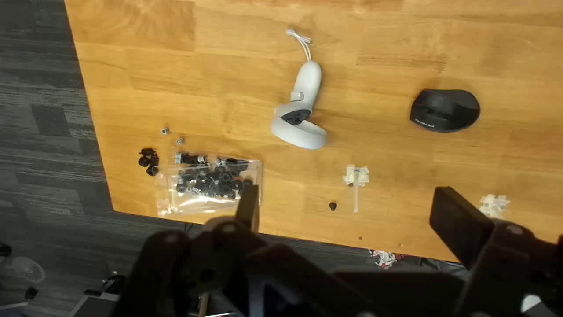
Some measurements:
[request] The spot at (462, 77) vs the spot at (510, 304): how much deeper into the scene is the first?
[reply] Approximately 43.0 centimeters
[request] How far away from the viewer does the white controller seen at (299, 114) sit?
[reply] Approximately 53.6 centimeters
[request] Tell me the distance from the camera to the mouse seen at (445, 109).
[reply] Approximately 49.7 centimeters
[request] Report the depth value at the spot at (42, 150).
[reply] Approximately 169.2 centimeters
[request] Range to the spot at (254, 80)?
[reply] Approximately 55.8 centimeters
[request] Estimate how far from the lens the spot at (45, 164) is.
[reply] Approximately 173.4 centimeters
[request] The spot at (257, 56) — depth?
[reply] Approximately 53.7 centimeters
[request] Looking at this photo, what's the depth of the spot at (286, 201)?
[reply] Approximately 66.6 centimeters
